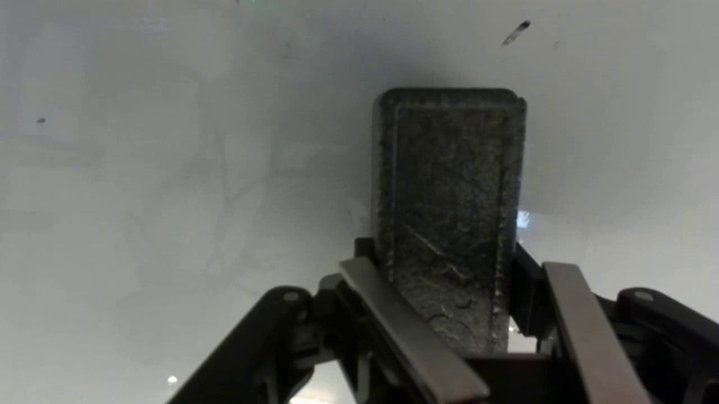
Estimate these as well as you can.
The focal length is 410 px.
| the dark eraser at (455, 168) distance from viewpoint | 13.7 centimetres |
| measured depth of the surface at (491, 58) | 18.1 centimetres |
| closer to camera (the surface at (334, 82) vs the surface at (265, 352)) | the surface at (265, 352) |
| straight-line distance the surface at (564, 36) to the dark eraser at (455, 168) | 9.4 centimetres |
| the surface at (491, 58) → the surface at (265, 352) length | 15.4 centimetres |
| the surface at (594, 122) distance from the surface at (286, 216) | 14.8 centimetres |
| farther target (the surface at (400, 119), the surface at (594, 122)) | the surface at (594, 122) |
